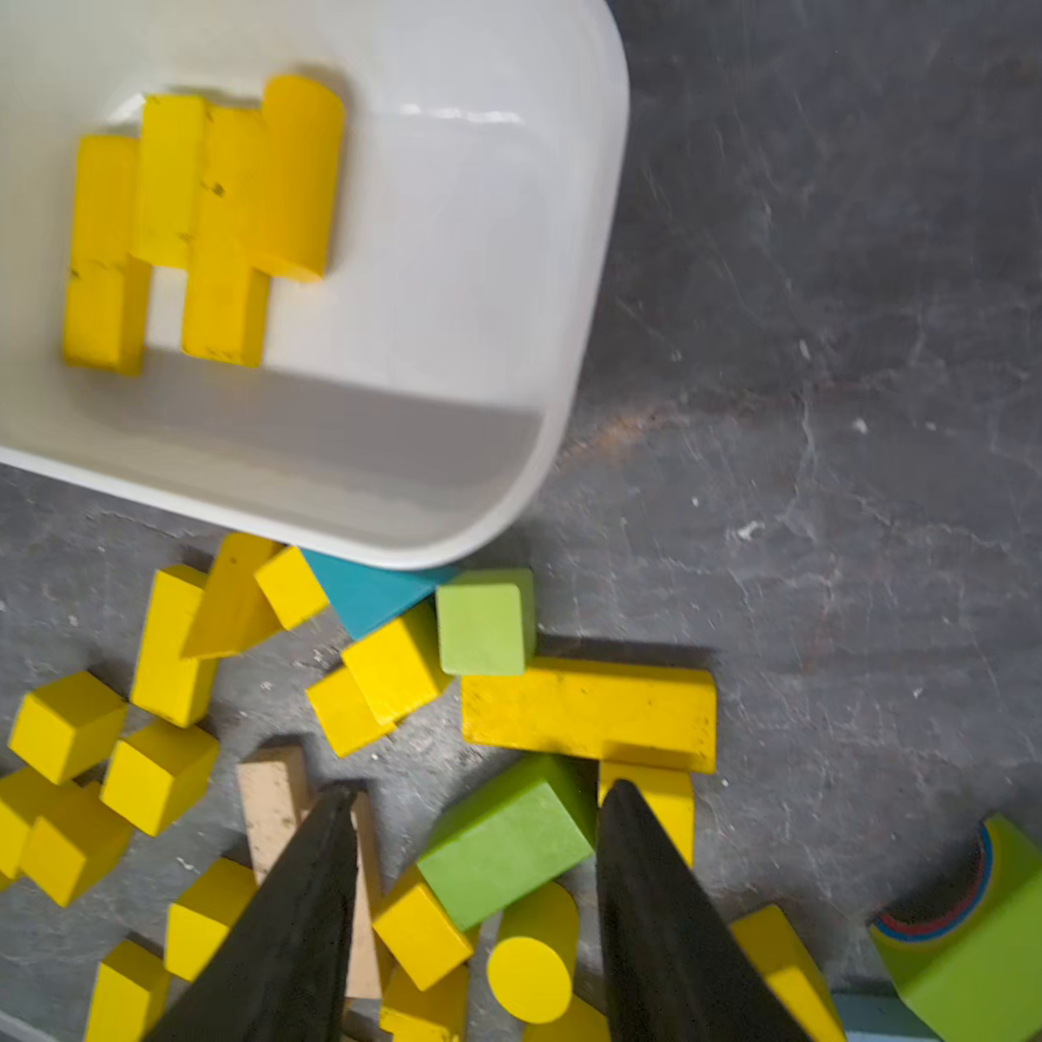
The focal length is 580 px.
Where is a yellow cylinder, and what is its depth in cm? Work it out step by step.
Pixel: (531, 964)
Opposite edges: (494, 947), (575, 956)
Span in pixels = sqrt((575 - 494)^2 + (956 - 947)^2) = 81 px
Real span ≈ 2.9 cm
Depth = focal length * real span / span in pixels = 580 * 2.9 / 81 = 20.8 cm
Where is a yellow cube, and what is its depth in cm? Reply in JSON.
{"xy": [69, 722], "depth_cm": 25.5}
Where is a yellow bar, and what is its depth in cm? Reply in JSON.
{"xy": [103, 341], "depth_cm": 25.0}
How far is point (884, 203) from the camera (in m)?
0.190
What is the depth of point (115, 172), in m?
0.243
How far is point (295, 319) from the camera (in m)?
0.244
